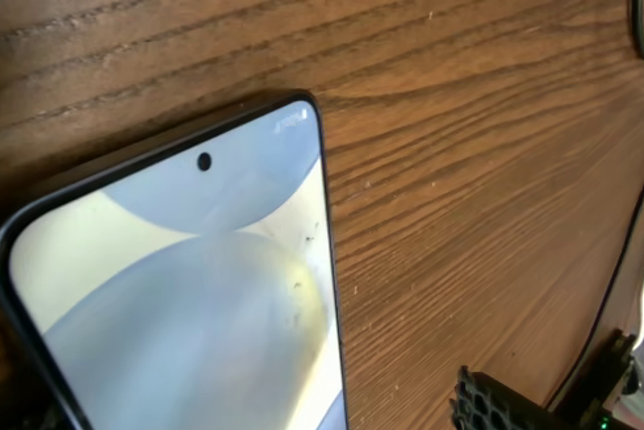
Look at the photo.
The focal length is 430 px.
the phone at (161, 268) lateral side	left
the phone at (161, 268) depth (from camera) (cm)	8.3
